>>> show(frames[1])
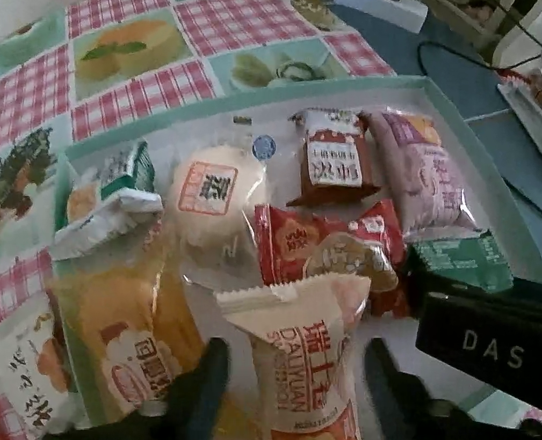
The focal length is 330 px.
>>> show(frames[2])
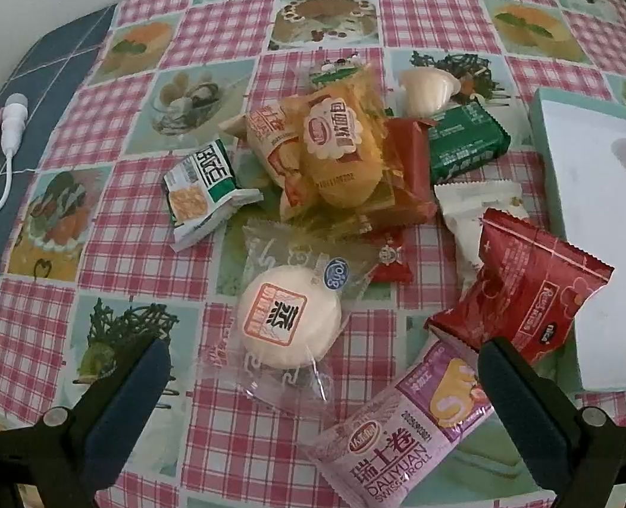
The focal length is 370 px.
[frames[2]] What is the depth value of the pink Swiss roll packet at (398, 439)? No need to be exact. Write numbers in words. One hundred fifty-three millimetres
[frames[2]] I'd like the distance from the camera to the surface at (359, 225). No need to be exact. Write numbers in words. One hundred ninety-five millimetres
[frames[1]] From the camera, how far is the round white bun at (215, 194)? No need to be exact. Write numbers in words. One hundred fifty-eight millimetres
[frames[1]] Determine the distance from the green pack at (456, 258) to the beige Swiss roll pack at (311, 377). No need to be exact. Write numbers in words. One hundred six millimetres
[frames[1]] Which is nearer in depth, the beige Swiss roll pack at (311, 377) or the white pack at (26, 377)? The beige Swiss roll pack
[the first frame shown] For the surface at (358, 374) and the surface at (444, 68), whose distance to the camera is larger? The surface at (444, 68)
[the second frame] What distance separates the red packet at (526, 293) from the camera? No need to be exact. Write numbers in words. One hundred forty-six millimetres
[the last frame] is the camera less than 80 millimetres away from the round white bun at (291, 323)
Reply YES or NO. NO
